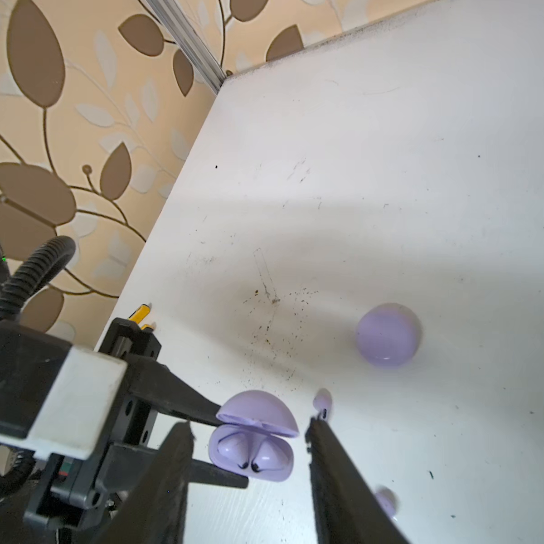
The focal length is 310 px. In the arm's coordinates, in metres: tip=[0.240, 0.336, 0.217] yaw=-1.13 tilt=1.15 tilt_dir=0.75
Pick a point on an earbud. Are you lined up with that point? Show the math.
Earbud: at (233, 448)
Spot straight below the gripper: (394, 461)
Error right in the image: about -0.053 m
Error up in the image: about 0.003 m
Image right, in the arm's axes = (cos(yaw), sin(yaw)) = (cos(-1.13), sin(-1.13)) = (0.427, -0.904)
Image up, in the arm's axes = (-sin(yaw), cos(yaw)) = (0.904, 0.427)
Move = error right * image right + error up * image up = -0.053 * (0.427, -0.904) + 0.003 * (0.904, 0.427) = (-0.020, 0.049) m
New position = tip + move = (0.240, 0.336) + (-0.020, 0.049) = (0.220, 0.385) m
Length of the move = sqrt((-0.020)^2 + 0.049^2) = 0.053 m
Lined up (within 0.02 m)? 0.053 >= 0.02, so no
